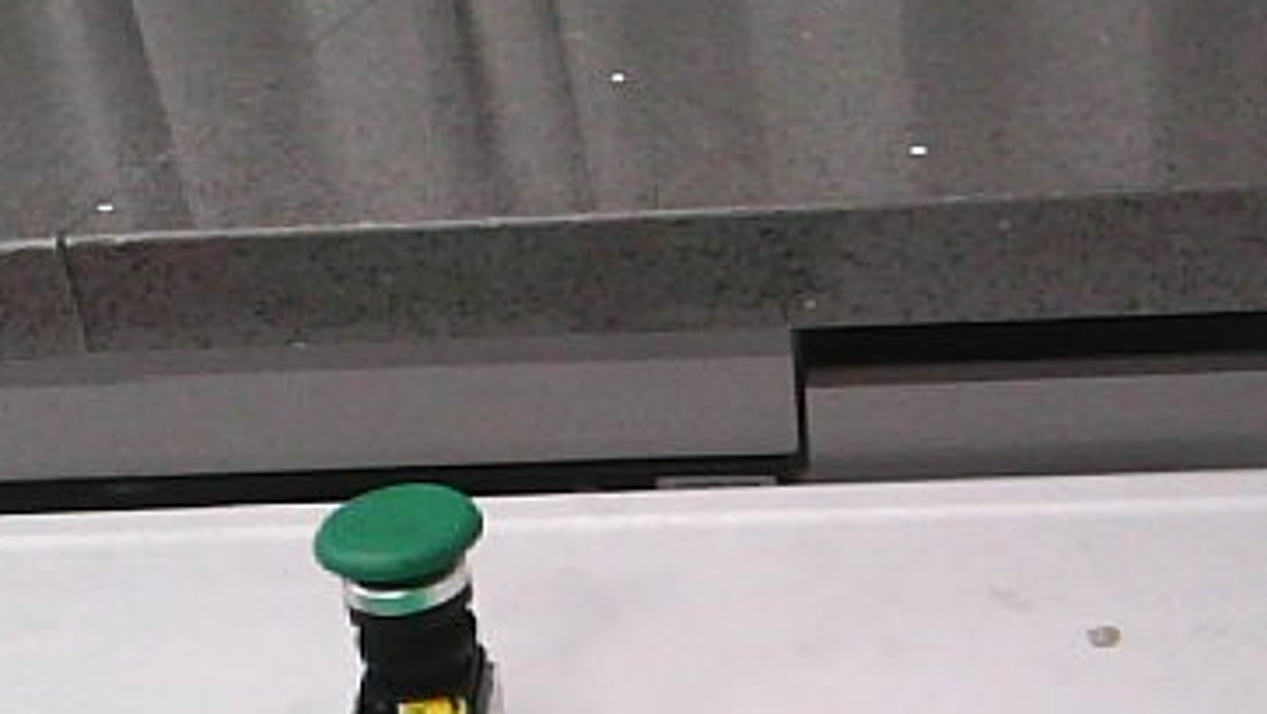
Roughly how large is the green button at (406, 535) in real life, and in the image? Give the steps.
Actual size ~ 3.6 cm
Edges: (320, 535), (477, 535)
Apparent size = 477 - 320 = 157 px
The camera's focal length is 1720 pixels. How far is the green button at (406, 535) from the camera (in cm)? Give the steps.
Depth = focal length * actual size / apparent size = 1720 * 3.6 / 157 = 39.4 cm
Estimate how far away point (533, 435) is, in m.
0.57
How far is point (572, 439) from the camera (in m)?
0.57
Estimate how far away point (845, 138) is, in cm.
56.9
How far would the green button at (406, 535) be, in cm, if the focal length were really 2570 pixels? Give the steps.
Depth = focal length * actual size / apparent size = 2570 * 3.6 / 157 = 58.9 cm
